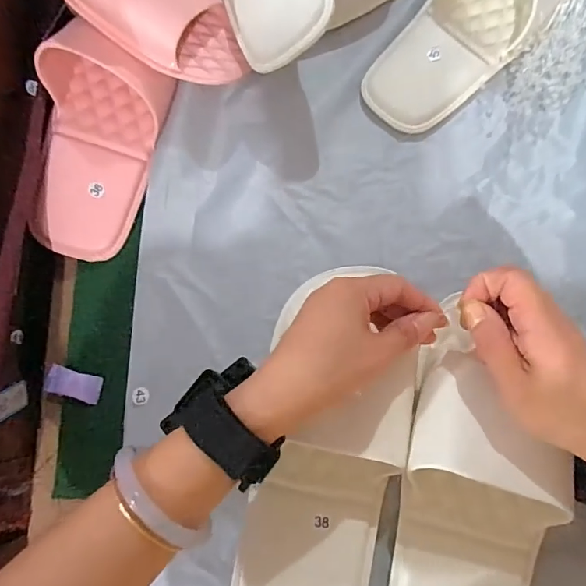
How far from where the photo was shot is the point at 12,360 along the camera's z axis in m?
0.352

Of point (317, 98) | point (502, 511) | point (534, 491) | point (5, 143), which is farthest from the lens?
point (317, 98)

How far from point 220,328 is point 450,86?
0.272 metres

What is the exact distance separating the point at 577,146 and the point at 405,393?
0.799 ft

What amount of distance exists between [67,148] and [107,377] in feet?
0.620

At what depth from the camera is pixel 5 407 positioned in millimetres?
345

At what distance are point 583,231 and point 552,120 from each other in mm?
96

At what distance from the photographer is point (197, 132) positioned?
1.264 ft

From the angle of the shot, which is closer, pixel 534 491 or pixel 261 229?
pixel 534 491

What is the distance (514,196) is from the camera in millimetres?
347

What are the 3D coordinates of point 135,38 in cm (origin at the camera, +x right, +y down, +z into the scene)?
(-12.0, -19.5, 35.2)

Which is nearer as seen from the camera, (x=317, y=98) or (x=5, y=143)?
(x=5, y=143)

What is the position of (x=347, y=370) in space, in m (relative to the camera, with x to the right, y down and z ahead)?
(0.029, 0.040, 0.227)

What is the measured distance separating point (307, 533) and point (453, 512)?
101 mm

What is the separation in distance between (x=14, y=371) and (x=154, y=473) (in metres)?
0.203

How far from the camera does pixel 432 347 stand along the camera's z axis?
32.5 centimetres

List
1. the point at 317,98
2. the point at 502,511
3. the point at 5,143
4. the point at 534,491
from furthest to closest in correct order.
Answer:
the point at 317,98, the point at 5,143, the point at 502,511, the point at 534,491

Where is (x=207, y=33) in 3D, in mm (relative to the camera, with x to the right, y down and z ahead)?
(-70, -217, 381)

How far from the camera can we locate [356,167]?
0.373 metres

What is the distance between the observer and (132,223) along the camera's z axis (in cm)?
38.2

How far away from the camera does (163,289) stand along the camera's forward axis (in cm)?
36.1

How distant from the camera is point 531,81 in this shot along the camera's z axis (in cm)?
35.5

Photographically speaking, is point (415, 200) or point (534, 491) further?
point (415, 200)
